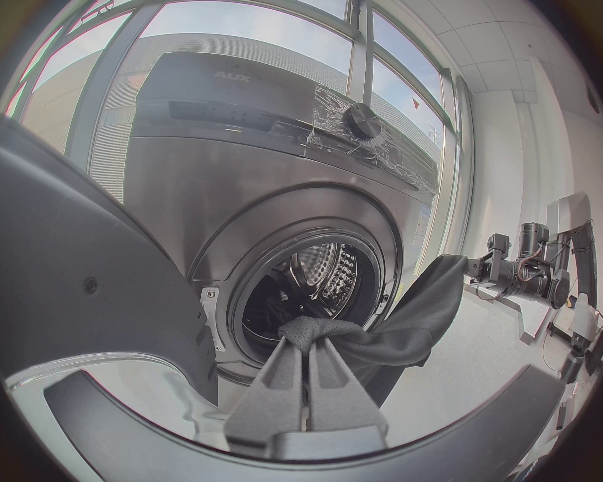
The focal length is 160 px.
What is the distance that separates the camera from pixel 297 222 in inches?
8.82

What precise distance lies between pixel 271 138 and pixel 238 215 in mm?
99

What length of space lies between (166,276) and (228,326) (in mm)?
164

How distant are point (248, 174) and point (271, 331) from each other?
0.403 m

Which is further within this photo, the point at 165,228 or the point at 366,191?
the point at 366,191

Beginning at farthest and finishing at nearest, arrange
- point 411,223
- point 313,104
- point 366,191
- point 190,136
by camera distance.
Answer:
point 411,223
point 366,191
point 313,104
point 190,136

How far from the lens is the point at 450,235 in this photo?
4.968ft

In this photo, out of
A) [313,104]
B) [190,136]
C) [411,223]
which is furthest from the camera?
[411,223]

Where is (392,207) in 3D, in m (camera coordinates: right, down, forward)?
(0.172, -0.063, 0.281)

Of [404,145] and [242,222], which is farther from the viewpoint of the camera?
[404,145]

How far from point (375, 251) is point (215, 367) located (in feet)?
1.086

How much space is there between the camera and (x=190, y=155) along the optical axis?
0.143 metres

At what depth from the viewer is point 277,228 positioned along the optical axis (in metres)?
0.215

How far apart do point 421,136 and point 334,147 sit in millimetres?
1724

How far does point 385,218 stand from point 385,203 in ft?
0.100

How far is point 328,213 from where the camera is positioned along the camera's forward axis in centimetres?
24.0

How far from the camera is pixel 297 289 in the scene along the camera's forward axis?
61.0 centimetres

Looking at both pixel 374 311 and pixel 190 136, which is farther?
pixel 374 311

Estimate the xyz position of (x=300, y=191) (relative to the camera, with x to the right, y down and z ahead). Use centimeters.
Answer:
(-0.1, -6.4, 20.8)

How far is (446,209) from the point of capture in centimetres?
143.9

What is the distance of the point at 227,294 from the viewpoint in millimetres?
210

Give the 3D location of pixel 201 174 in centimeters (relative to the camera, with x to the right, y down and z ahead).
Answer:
(-10.9, -7.2, 15.3)

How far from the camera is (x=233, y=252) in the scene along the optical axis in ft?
0.655
